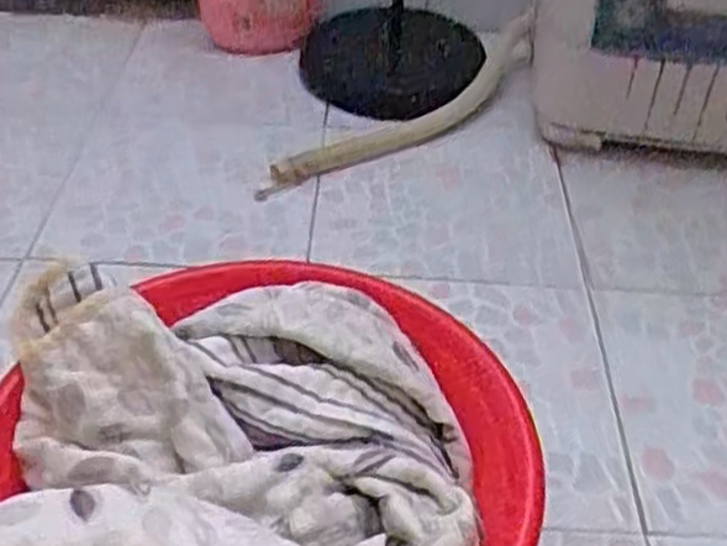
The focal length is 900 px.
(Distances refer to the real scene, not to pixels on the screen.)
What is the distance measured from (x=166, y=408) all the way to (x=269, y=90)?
0.597 meters

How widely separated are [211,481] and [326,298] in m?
0.178

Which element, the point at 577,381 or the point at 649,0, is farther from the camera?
the point at 649,0

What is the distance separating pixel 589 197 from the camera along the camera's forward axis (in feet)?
3.438

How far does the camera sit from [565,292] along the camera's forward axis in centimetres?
91.7

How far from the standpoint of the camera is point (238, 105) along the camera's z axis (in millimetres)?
1065

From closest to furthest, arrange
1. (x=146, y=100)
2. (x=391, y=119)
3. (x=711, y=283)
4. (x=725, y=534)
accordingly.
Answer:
(x=725, y=534), (x=711, y=283), (x=146, y=100), (x=391, y=119)

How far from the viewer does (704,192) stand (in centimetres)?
104.7

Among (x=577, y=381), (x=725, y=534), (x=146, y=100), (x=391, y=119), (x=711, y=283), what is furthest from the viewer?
(x=391, y=119)

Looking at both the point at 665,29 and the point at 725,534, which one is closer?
the point at 725,534

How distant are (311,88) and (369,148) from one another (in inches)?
4.54

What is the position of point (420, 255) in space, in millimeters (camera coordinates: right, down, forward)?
(62, -20, 978)

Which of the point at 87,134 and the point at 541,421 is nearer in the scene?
the point at 541,421

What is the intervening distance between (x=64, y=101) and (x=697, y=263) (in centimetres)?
71.7

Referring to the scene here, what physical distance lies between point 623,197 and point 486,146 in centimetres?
18.0

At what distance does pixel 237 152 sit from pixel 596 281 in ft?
1.364

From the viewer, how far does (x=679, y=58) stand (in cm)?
101.2

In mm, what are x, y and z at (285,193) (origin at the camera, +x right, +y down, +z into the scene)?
(-88, -90, 1018)

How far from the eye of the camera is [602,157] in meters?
1.111

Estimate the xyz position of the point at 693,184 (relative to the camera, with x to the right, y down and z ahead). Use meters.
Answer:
(0.393, -0.105, 1.064)

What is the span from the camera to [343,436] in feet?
2.029

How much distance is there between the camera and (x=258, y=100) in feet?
3.620

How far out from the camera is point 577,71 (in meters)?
1.107
